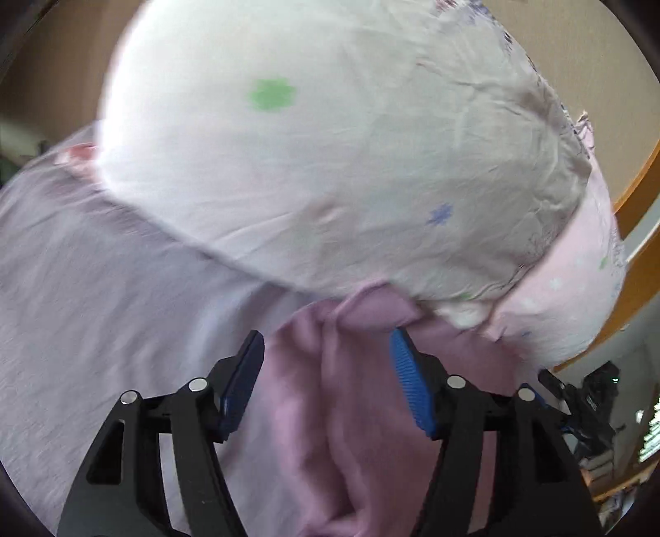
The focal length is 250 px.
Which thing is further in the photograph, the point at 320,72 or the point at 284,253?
the point at 284,253

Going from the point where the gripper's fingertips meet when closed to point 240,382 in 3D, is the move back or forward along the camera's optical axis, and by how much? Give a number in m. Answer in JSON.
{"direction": "back", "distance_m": 0.049}

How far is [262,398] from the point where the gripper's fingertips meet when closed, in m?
0.07

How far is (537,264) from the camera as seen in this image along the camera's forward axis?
0.27 m

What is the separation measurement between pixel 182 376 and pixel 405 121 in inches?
8.15

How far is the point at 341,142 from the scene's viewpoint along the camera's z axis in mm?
137

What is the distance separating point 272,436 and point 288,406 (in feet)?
0.08

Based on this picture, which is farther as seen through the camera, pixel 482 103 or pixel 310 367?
pixel 310 367

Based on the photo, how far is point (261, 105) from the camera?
0.12 m

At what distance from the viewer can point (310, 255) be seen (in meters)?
0.19

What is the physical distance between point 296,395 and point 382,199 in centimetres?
14.7

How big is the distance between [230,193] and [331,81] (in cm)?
9.5

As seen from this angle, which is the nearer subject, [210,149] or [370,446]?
[210,149]

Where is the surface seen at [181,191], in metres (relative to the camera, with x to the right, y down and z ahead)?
(-0.105, -0.056, 0.154)

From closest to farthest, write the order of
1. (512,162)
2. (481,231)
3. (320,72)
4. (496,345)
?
(320,72), (512,162), (481,231), (496,345)

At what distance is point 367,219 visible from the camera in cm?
17.0

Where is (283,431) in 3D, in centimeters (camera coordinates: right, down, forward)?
(-3.0, 10.6, 14.2)

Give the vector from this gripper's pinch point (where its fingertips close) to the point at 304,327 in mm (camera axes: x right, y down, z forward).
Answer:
(-19, 11, 68)

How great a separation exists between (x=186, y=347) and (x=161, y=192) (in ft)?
0.38

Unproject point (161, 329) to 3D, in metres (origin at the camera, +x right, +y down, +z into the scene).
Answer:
(-0.109, 0.039, 0.138)

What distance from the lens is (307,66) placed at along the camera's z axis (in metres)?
0.11

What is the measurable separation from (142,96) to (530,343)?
23.28 inches

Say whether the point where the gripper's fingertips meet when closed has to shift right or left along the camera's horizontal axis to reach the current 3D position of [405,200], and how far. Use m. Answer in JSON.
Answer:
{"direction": "right", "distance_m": 0.052}

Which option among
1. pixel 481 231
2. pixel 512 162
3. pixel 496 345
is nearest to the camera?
pixel 512 162

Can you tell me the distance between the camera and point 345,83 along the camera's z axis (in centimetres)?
11.7

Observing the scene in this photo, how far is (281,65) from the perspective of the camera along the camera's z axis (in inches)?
4.28

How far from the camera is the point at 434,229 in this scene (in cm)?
18.2
